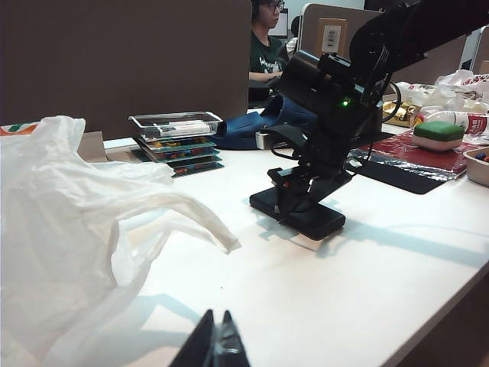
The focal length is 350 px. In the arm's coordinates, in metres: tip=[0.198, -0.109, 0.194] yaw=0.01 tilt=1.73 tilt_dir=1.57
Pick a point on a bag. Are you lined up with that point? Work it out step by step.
Bag: pixel (75, 267)
Spot straight below the gripper: below the image
Offset right in the image ~ -0.112 m
Offset up in the image ~ 0.126 m
Image right, in the arm's axes = (cos(yaw), sin(yaw)) = (cos(0.01), sin(0.01)) = (1.000, 0.010)
Image up, in the arm's axes = (-sin(yaw), cos(yaw)) = (-0.010, 1.000)
Move = offset right * image right + offset up * image up = -0.112 * (1.000, 0.010) + 0.126 * (-0.010, 1.000) = (-0.113, 0.125) m
Goal = tip + move = (0.198, -0.109) + (-0.113, 0.125) = (0.085, 0.016) m
Distance to move = sqrt((-0.113)**2 + 0.125**2) = 0.169 m
Lined up (within 0.02 m)? 0.169 >= 0.02, so no
